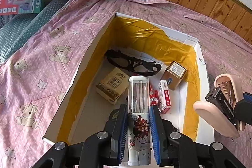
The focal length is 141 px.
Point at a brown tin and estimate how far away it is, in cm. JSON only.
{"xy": [175, 71], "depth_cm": 33.7}
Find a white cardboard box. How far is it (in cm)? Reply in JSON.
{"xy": [204, 77], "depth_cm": 25.2}
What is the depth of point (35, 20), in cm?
37.7
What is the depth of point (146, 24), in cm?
32.7
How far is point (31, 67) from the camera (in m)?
0.281
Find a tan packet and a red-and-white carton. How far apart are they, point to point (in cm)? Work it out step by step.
Tan packet: at (112, 87), depth ≈ 29.8 cm
Red-and-white carton: at (165, 96), depth ≈ 30.0 cm
Difference in the image plane ≈ 11.7 cm
Depth difference = 30.0 - 29.8 = 0.2 cm
Straight-line distance = √(difference in the image plane² + depth difference²) = √(11.7² + 0.2²) = 11.7 cm
